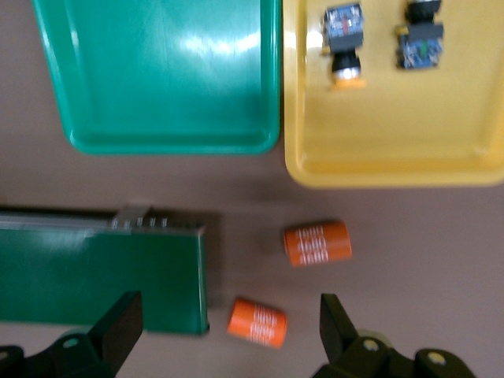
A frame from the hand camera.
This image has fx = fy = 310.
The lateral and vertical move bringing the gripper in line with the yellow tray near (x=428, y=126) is 8.4 inches right and 4.4 inches up.
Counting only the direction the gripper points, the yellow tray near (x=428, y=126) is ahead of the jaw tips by 7.8 inches.
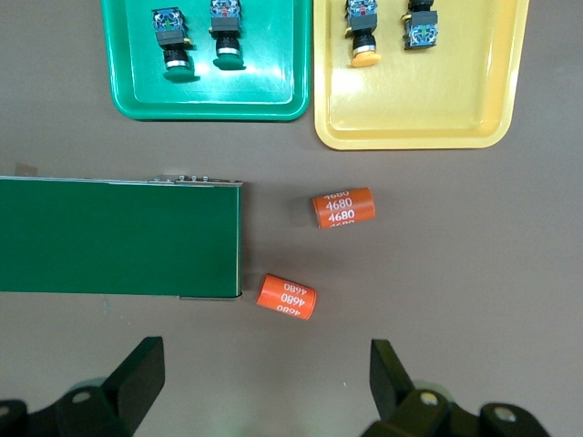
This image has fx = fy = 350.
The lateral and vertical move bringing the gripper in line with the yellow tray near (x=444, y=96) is 8.7 inches right and 7.6 inches up.
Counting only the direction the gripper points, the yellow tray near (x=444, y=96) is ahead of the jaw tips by 13.4 inches.
